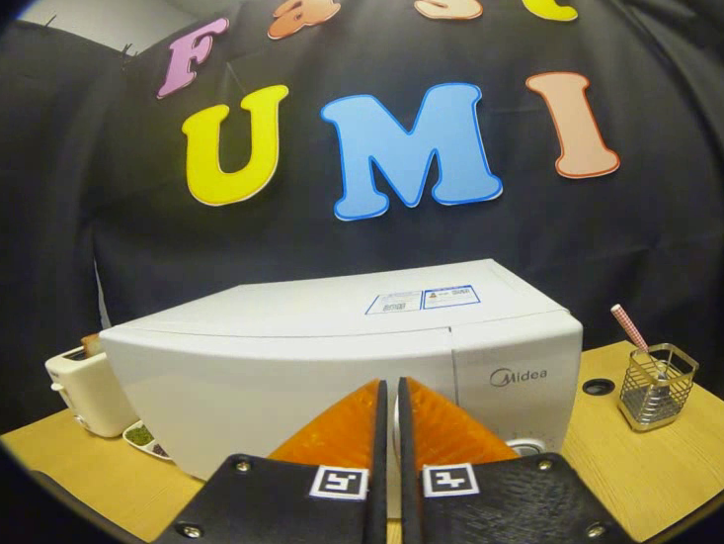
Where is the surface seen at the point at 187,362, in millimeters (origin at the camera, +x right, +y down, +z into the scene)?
(-115, 68, 181)

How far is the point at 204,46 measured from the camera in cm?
69.8

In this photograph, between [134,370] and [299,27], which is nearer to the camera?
[134,370]

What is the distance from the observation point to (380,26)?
567mm

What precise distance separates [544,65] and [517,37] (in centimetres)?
11.5

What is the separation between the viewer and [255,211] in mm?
693

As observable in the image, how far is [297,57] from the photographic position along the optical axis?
0.631m

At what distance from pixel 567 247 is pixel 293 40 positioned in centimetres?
87.9

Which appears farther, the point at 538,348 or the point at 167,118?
the point at 167,118

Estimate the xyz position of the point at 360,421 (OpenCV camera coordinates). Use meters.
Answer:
(-0.002, 0.064, 0.110)

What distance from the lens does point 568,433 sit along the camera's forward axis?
29.0 cm

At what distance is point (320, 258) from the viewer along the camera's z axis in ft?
2.194

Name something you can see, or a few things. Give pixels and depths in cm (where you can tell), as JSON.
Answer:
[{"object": "checked straw", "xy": [629, 327], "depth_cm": 27.9}, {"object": "wooden table", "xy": [645, 480]}, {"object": "cream toaster", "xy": [88, 391]}, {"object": "microwave", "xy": [350, 360], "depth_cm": 15.7}, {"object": "square wire-mesh holder", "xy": [657, 387]}, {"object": "narrow control panel", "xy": [518, 380], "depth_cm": 14.4}]

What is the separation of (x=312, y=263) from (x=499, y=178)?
1.389 ft

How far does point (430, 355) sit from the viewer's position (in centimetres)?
14.9

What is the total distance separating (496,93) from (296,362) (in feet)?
2.197

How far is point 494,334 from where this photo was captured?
14.9 cm
